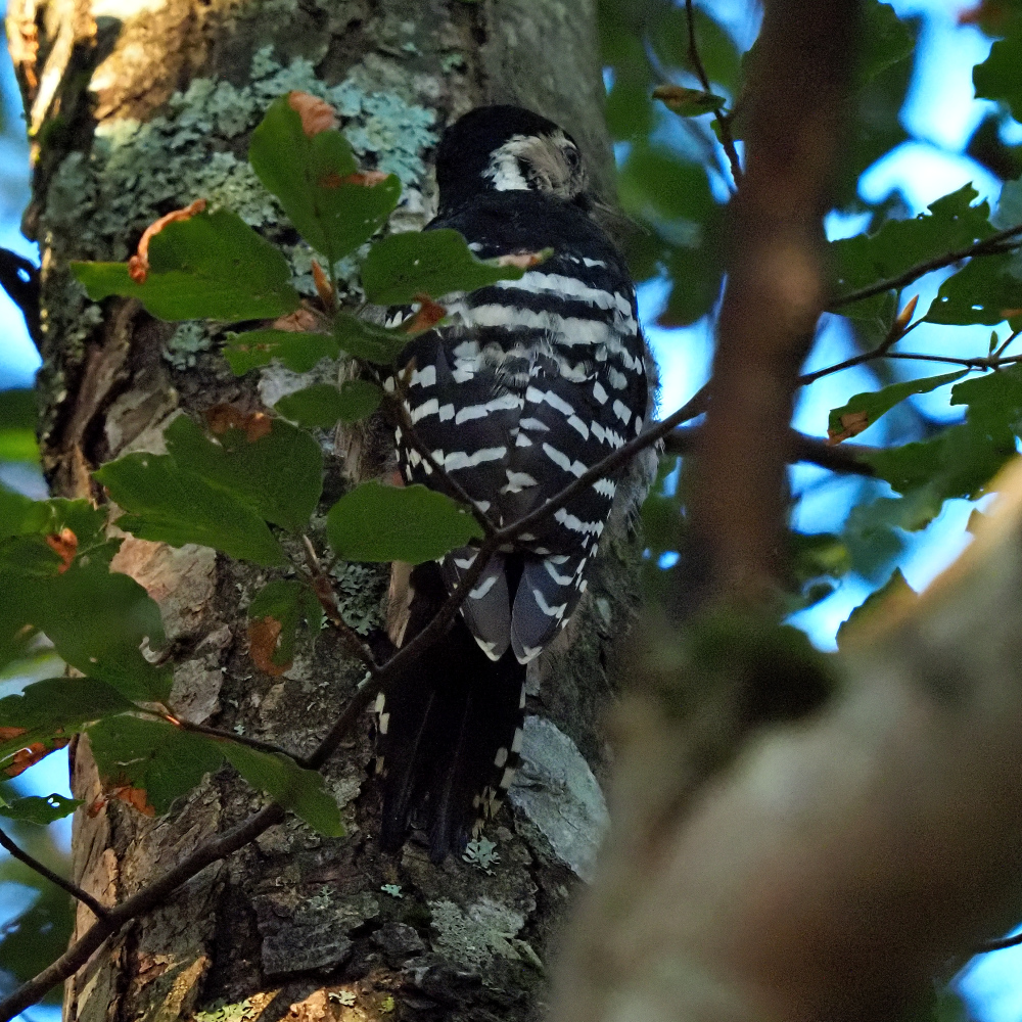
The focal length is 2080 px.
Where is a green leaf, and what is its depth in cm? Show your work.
Position in the image: (197, 757)
Edge pixels: (89, 741), (334, 800)
Span in the image = √((334 − 89)² + (800 − 741)²) = 252 px
Real span ≈ 4.6 cm
Depth = focal length × real span / span in the image = 2080 × 4.6 / 252 = 38.0 cm
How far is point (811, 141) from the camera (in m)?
0.265
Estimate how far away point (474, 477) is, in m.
0.488
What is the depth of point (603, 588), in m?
0.531
